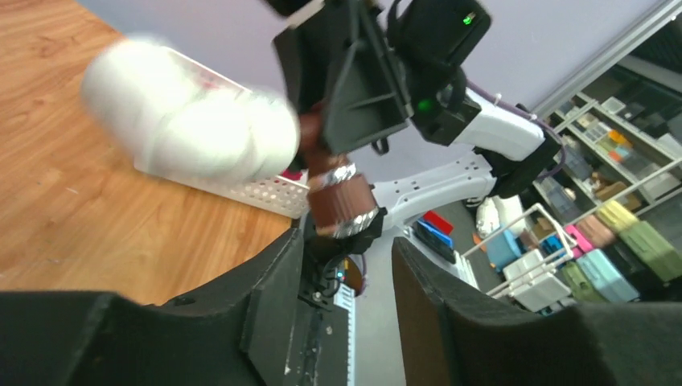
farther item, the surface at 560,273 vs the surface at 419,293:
surface at 560,273
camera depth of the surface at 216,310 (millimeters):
64
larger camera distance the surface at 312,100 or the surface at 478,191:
surface at 478,191
